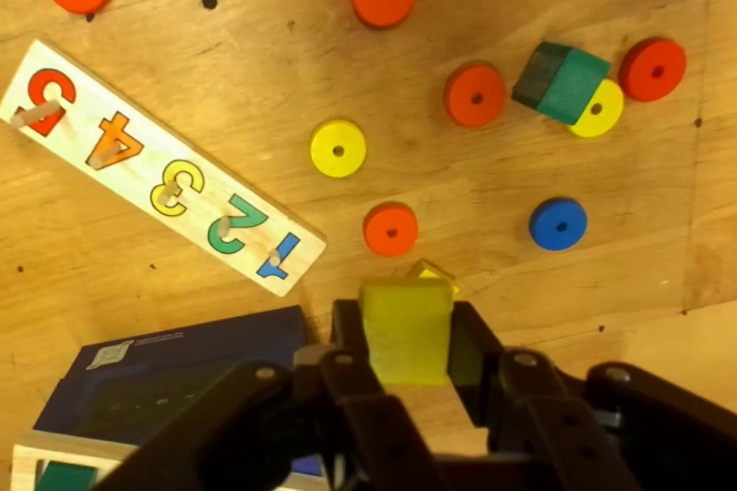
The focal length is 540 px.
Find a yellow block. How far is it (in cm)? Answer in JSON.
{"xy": [408, 332], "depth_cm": 16.2}
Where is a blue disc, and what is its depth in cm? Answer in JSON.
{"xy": [557, 224], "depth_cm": 37.6}
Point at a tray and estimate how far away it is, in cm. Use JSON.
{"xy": [23, 479], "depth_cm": 28.5}
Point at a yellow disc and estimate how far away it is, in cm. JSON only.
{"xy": [337, 148], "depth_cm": 35.0}
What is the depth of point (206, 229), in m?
0.36
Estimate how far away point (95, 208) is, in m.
0.36
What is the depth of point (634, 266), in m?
0.40
